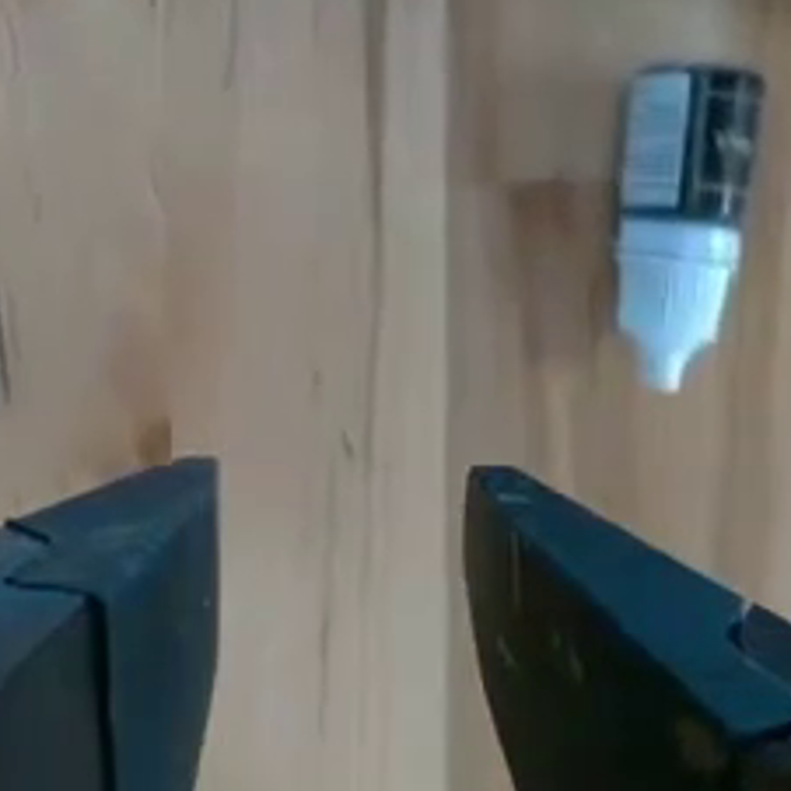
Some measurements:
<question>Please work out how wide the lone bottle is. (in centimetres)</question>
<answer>1.7 cm</answer>
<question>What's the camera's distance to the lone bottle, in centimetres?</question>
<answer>16.7 cm</answer>
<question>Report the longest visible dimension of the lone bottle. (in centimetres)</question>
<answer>4.9 cm</answer>
